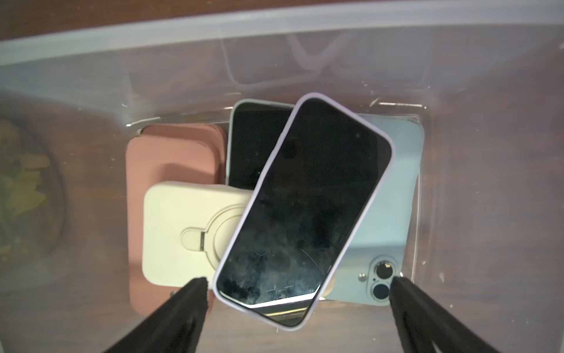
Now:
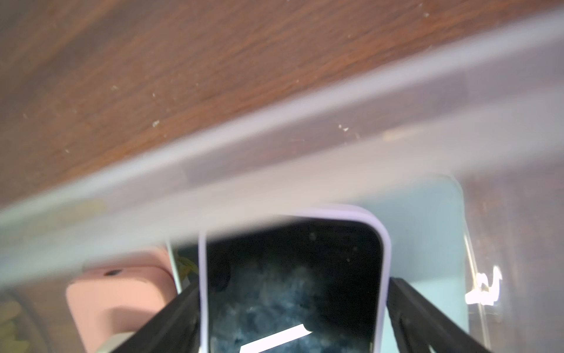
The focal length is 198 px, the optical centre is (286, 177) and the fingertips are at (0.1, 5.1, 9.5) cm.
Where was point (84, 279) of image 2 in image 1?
[149, 135]
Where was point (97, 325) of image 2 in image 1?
[148, 176]
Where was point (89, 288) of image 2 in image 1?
[151, 144]
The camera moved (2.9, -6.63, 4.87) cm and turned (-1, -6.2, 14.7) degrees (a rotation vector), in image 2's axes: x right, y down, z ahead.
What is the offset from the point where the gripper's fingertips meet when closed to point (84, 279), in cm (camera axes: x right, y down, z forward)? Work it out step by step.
Match in image 1: (149, 135)
Lens distortion: small, but non-square pixels can throw off triangulation
Depth ~ 12.5 cm
Right of the camera ~ -12.8 cm
Down from the camera ~ 6.1 cm
From the fingertips = (right, down, depth) - fingertips = (-12.8, 6.1, 12.5) - (0.1, 5.1, 9.5) = (-12.9, 1.0, 3.0) cm
If I closed now, would that point be between the fingertips? no
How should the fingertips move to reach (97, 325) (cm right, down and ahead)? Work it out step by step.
Match in image 1: (148, 176)
Lens distortion: small
Corrected for the turn = (148, 176) rotated by (1, 6.2, -14.7) degrees = (181, 203)
Shift in y = 203 - 325 = -122 px
Pixels from centre = 203 - 177 = 26 px
Depth = (focal length * move down - pixels from centre * move ahead) / shift = (198 * (-6.63) - 26 * 4.87) / (-122) = (-1312.74 - 126.62) / (-122) = -1439.36 / (-122) = 11.8 cm
Right of the camera ~ -11.3 cm
Down from the camera ~ 8.3 cm
From the fingertips = (right, down, depth) - fingertips = (-11.3, 8.3, 11.8) - (0.1, 5.1, 9.5) = (-11.4, 3.2, 2.3) cm
If I closed now, would that point be between the fingertips? no
